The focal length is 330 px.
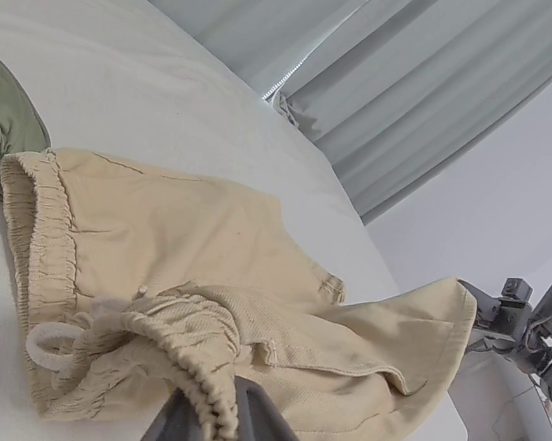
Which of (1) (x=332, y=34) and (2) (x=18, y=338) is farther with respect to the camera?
(1) (x=332, y=34)

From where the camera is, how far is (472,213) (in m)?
2.064

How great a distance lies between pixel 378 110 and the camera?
65.30 inches

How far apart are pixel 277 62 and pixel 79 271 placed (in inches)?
51.59

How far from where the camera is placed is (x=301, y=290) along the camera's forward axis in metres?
0.460

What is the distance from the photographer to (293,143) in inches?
49.00

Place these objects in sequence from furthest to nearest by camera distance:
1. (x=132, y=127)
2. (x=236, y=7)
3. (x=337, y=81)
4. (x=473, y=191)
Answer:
(x=473, y=191) → (x=337, y=81) → (x=236, y=7) → (x=132, y=127)

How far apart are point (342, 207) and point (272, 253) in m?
0.876

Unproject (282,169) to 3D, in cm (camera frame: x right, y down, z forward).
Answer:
(1.8, -13.0, 84.2)

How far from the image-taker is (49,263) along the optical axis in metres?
0.158

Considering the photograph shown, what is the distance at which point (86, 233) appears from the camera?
0.603 ft

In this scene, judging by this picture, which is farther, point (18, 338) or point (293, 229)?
point (293, 229)

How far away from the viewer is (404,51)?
1385 mm

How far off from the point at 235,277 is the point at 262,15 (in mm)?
1125

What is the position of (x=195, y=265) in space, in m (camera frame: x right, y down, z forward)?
(-0.069, 0.039, 0.274)

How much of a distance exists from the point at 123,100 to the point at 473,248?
2264mm

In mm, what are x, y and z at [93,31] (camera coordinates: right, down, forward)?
(-278, -304, 420)

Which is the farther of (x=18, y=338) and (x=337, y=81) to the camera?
(x=337, y=81)

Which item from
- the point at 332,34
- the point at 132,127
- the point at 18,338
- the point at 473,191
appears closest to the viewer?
the point at 18,338

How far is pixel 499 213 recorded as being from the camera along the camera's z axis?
78.20 inches

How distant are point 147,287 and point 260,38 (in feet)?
4.003

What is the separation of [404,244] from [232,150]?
192.7 cm

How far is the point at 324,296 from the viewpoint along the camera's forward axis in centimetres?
50.6
